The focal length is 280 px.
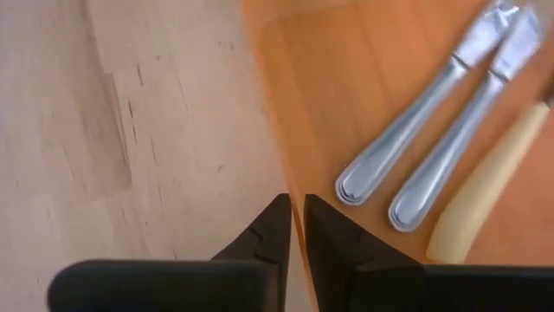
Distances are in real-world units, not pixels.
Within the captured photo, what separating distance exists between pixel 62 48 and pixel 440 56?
0.232 metres

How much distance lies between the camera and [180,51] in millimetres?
175

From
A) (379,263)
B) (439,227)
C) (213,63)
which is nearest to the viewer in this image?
(379,263)

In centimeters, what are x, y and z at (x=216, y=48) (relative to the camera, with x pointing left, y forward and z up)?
(3.6, 17.4, 6.8)

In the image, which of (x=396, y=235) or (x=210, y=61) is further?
(x=210, y=61)

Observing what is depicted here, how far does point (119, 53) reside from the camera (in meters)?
0.174

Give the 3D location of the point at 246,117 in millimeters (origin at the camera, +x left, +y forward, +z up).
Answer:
(17, 167, 24)

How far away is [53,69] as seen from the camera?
0.566ft

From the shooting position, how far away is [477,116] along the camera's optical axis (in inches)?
6.30

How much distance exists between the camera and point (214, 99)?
170 millimetres

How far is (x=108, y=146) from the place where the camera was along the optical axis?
168 mm

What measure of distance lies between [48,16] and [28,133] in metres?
0.076

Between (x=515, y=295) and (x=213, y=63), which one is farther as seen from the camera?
(x=213, y=63)

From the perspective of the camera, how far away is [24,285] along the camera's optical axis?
158 millimetres

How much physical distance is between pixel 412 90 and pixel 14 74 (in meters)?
0.242

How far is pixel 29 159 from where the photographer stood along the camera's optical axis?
0.166 meters

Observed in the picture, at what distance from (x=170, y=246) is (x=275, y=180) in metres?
0.072

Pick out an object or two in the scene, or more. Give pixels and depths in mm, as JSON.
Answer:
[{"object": "pale yellow knife", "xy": [489, 199], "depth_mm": 149}]
